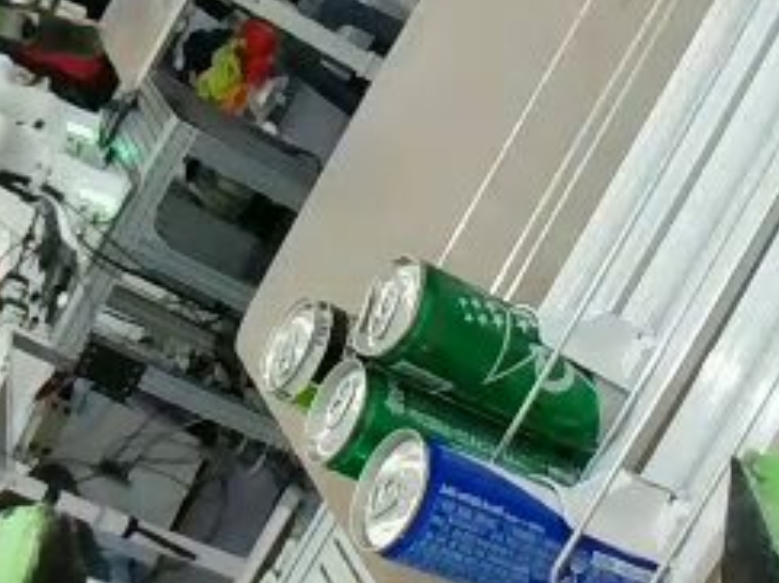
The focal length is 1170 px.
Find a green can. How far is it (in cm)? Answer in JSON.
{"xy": [447, 334], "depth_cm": 50.7}
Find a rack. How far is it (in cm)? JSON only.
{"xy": [703, 245], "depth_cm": 57.7}
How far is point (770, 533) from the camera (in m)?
0.124
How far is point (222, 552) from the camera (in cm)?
284.3
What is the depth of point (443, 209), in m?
0.855
